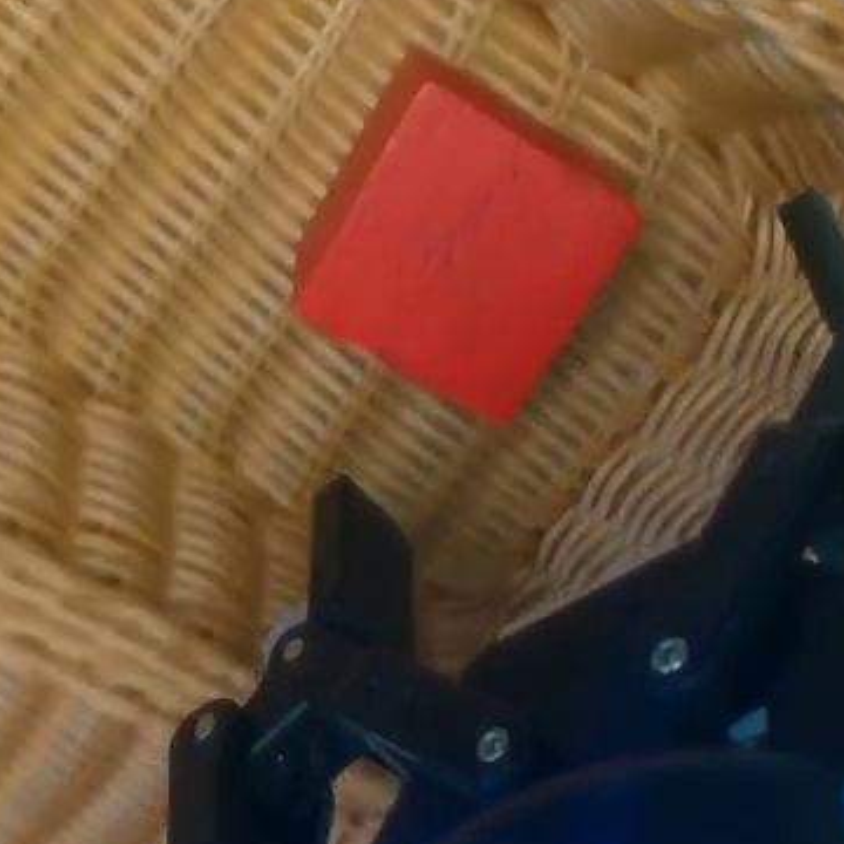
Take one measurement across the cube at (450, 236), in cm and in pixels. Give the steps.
Real size: about 6.0 cm
Opposite edges: (339, 171), (584, 314)
Size in the image = sqrt((584 - 339)^2 + (314 - 171)^2) = 284 px
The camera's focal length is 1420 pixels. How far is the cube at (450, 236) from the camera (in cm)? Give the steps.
Depth = focal length * real size / size in the image = 1420 * 6.0 / 284 = 30.0 cm
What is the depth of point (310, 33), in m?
0.301
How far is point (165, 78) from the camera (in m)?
0.305
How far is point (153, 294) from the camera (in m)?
0.328
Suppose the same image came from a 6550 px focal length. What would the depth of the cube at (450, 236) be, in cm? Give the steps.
Depth = focal length * real size / size in the image = 6550 * 6.0 / 284 = 138.4 cm
